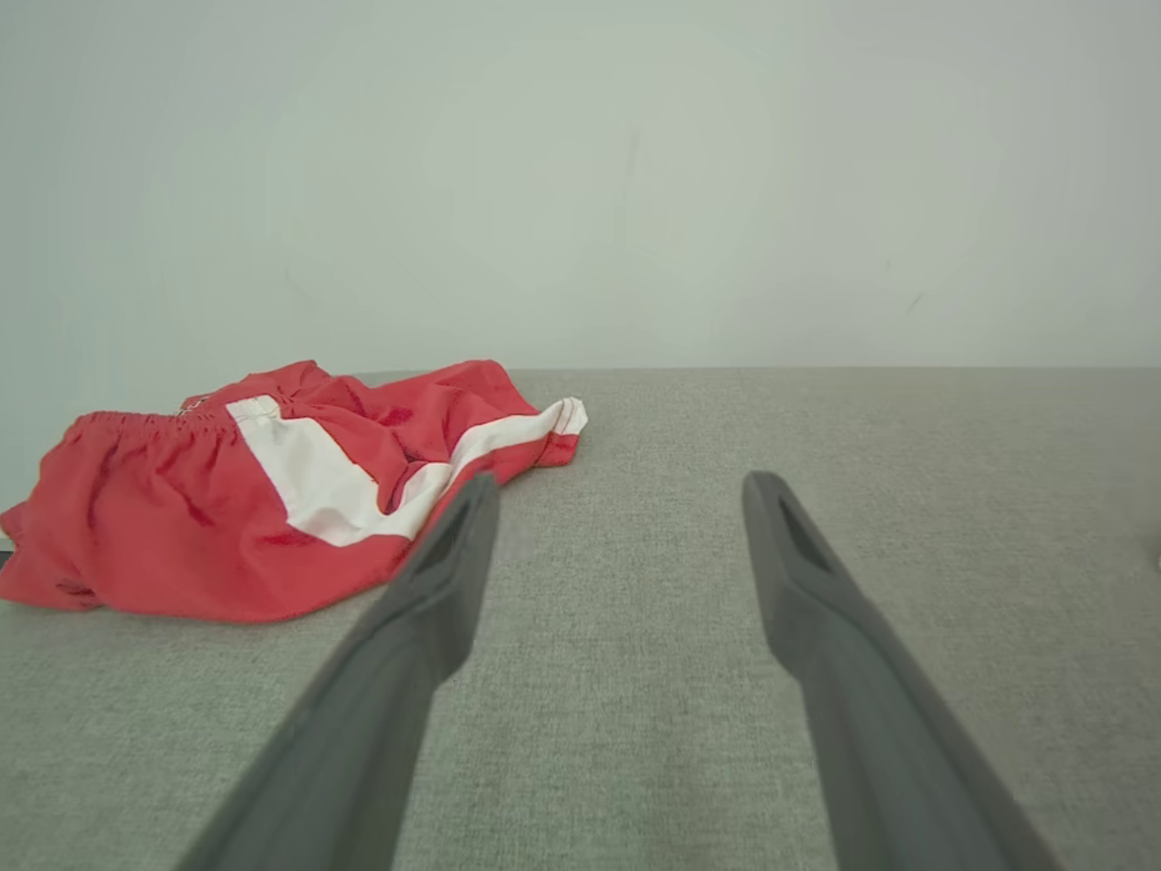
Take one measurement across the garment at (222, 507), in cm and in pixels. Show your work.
Physical size ≈ 26.0 cm
Endpoints: (8, 560), (586, 418)
Size in the image = √((586 - 8)² + (560 - 418)²) = 595 px
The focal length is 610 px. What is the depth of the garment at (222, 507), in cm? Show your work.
Depth = focal length · physical size / size in the image = 610 · 26.0 / 595 = 26.7 cm
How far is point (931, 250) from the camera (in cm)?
54.4
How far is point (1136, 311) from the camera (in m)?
0.567
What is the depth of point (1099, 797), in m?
0.168
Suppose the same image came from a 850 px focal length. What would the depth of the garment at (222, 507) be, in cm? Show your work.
Depth = focal length · physical size / size in the image = 850 · 26.0 / 595 = 37.1 cm
